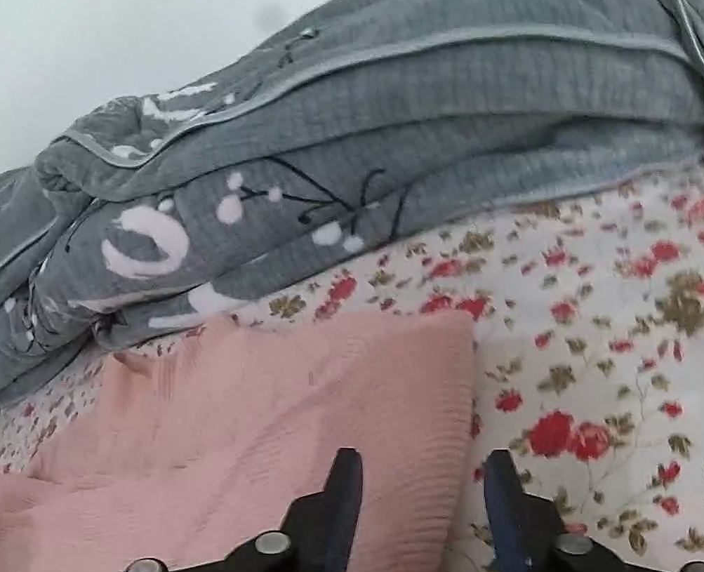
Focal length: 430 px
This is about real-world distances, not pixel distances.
distance the spot at pixel <694, 326> to the spot at pixel <69, 274>	18.9 in
additional distance the spot at pixel <89, 106> beyond the spot at pixel <587, 154>	13.5 in
depth reading for the spot at pixel <380, 34>	10.3 in
lens-to-spot at pixel <69, 274> distance	14.2 in
distant one of the spot at pixel <694, 326>, the spot at pixel <365, 2>	the spot at pixel <365, 2>
the spot at pixel <380, 34> ↔ the spot at pixel <587, 154> distance	6.4 in
